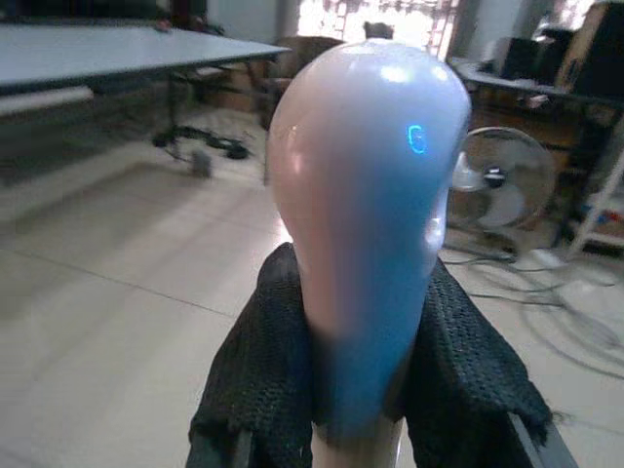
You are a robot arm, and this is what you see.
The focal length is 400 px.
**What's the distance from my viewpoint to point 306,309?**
6.5 centimetres

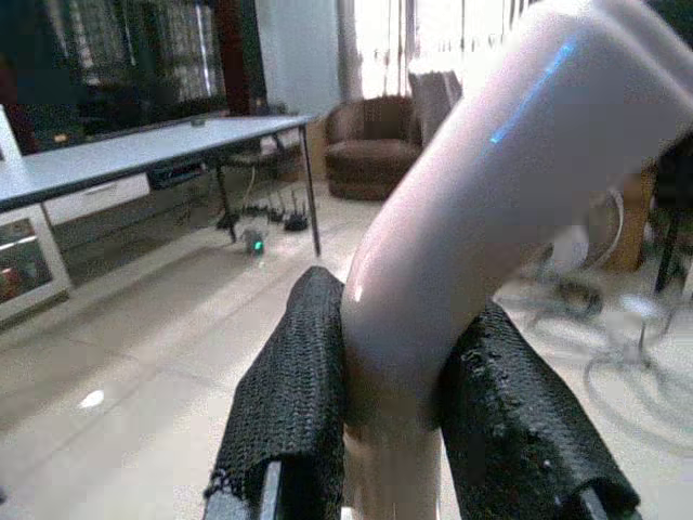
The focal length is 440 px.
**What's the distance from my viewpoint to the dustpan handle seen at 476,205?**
6.3 centimetres

